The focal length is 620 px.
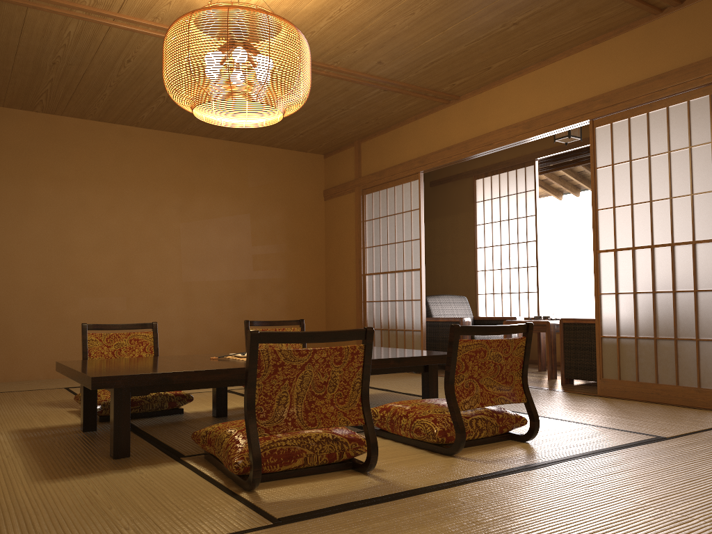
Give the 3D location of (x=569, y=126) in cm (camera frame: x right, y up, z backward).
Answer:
(156, 112, -451)

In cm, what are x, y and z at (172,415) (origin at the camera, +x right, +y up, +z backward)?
(-109, -80, -364)

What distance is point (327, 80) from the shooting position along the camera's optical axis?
16.6 ft

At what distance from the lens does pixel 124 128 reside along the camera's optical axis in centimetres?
621

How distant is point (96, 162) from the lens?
605 centimetres

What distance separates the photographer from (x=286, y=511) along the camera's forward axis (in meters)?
1.87

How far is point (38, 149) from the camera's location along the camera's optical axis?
578 cm

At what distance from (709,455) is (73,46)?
180 inches

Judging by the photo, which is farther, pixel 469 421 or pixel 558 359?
pixel 558 359

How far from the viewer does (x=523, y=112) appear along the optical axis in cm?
487

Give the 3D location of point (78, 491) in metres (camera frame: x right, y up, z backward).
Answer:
(-0.95, -0.73, -2.11)

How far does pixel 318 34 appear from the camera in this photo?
4223mm

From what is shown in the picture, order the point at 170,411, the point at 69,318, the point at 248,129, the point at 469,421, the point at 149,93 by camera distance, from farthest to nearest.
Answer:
the point at 248,129 → the point at 69,318 → the point at 149,93 → the point at 170,411 → the point at 469,421

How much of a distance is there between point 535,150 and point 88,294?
4940mm

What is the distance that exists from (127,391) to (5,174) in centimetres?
401

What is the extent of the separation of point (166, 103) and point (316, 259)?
8.39ft

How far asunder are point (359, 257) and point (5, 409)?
12.5 feet

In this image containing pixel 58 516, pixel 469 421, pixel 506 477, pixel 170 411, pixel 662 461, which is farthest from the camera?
pixel 170 411

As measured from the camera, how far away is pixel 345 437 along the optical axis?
7.71 ft

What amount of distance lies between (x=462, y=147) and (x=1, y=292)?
170 inches

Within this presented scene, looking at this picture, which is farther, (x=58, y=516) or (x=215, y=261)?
(x=215, y=261)

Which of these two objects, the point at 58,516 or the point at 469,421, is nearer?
the point at 58,516

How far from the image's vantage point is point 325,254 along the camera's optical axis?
743 centimetres
